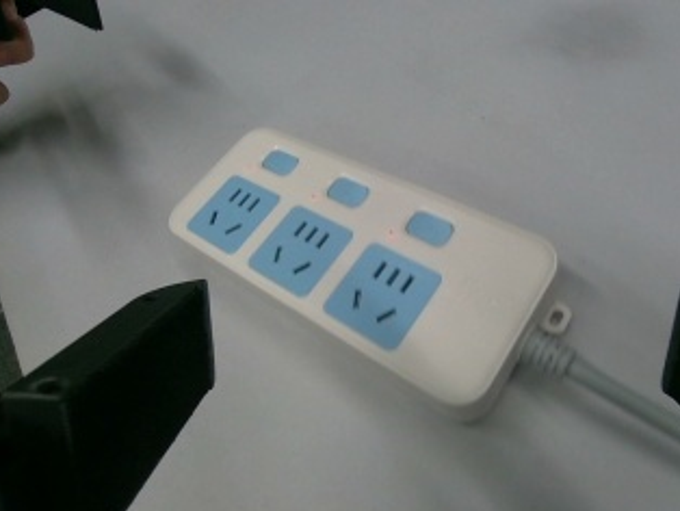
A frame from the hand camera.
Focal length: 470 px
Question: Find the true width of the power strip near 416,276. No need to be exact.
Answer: Best guess: 0.07 meters.

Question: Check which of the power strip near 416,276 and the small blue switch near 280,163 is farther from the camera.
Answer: The small blue switch.

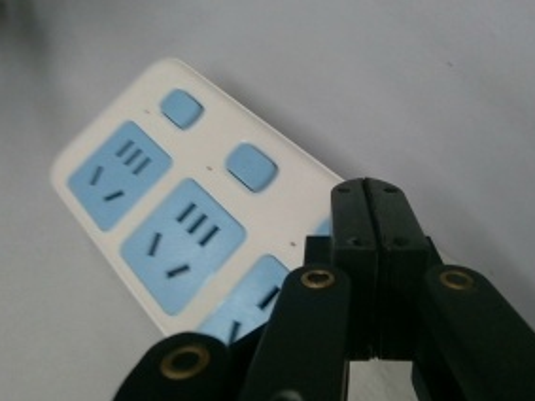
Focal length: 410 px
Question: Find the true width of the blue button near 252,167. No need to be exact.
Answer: Best guess: 0.01 meters.

